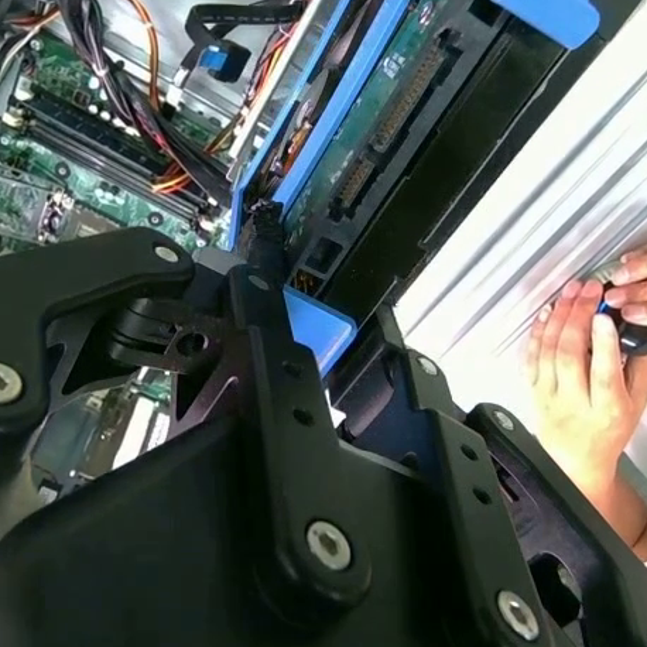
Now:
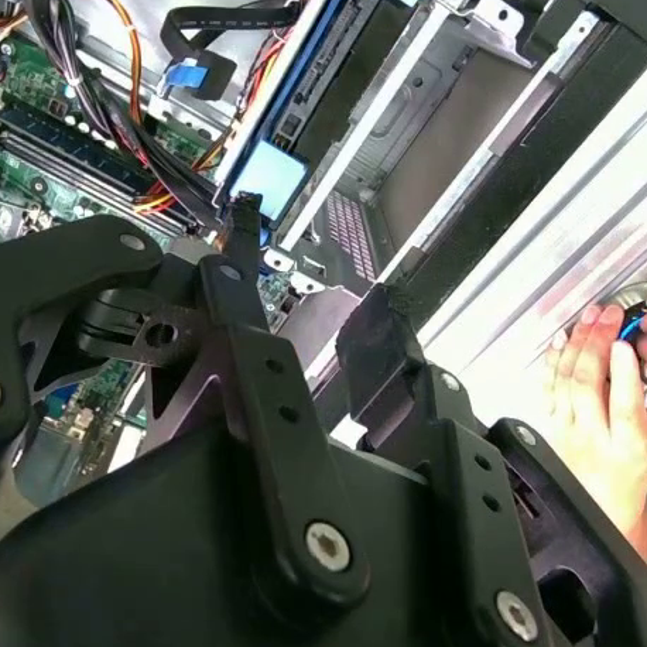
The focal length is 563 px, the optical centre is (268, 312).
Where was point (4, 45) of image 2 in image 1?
[34, 41]
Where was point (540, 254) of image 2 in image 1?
[525, 234]
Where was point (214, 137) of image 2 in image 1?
[223, 124]
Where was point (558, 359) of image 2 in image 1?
[543, 331]
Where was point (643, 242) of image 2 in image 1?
[622, 218]
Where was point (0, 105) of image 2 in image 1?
[30, 95]
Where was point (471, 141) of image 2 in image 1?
hidden
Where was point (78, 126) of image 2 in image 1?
[100, 114]
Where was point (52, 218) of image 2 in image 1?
[74, 200]
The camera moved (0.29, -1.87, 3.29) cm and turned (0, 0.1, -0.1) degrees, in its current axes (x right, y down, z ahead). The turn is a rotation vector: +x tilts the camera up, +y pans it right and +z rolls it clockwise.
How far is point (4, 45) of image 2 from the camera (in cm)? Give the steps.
In image 1: (34, 41)
Lens distortion: small
Corrected for the turn = (34, 41) rotated by (0, -0.1, 0.1) degrees = (33, 40)
Parallax in x = 33 − 4 = 29 px
Pixels from centre = 33 − 268 = -235 px
Depth = (focal length × move right − pixels from centre × move ahead) ÷ parallax = (563 × 0.29 − (-235) × 3.29) ÷ 29 = (163.27 − (-773.15)) ÷ 29 = 936.42 ÷ 29 = 32.3 cm
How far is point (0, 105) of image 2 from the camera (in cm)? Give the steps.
In image 1: (30, 95)
Lens distortion: small
Corrected for the turn = (30, 95) rotated by (0, -0.1, 0.1) degrees = (29, 94)
Parallax in x = 29 − 0 = 29 px
Pixels from centre = 29 − 268 = -239 px
Depth = (focal length × move right − pixels from centre × move ahead) ÷ parallax = (563 × 0.29 − (-239) × 3.29) ÷ 29 = (163.27 − (-786.31)) ÷ 29 = 949.58 ÷ 29 = 32.7 cm
